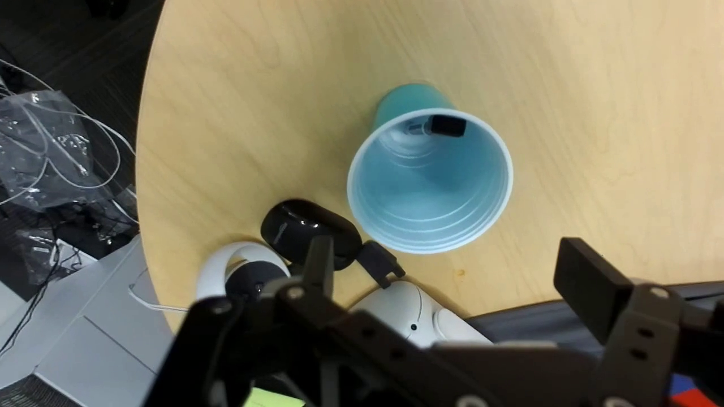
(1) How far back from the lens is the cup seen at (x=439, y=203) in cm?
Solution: 28.6 cm.
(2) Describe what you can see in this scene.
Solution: A light blue cup lies on a pale wooden table, with a small black object inside it. Near the cup are a shiny black object and some white devices, partly hidden by the dark gripper at the bottom. To the left, beyond the table edge, there are loose white cables and clear plastic bags.
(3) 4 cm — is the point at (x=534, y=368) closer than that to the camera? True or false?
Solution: False.
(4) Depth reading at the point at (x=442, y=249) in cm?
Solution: 25.8 cm.
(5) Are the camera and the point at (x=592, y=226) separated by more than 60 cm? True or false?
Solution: False.
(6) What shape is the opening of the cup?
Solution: The opening of the cup is round.
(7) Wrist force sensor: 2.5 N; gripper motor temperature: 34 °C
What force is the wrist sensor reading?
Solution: The wrist force sensor reads 2.5 N.
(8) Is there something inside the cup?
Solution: Yes, there is a small black object inside the cup.
